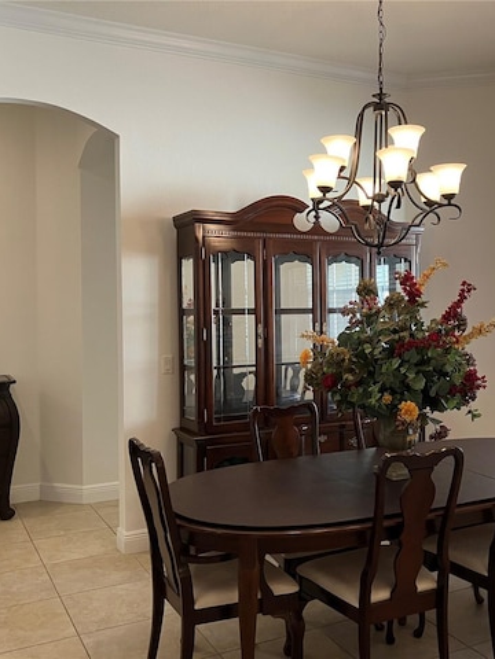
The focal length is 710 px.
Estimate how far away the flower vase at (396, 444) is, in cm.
295.2
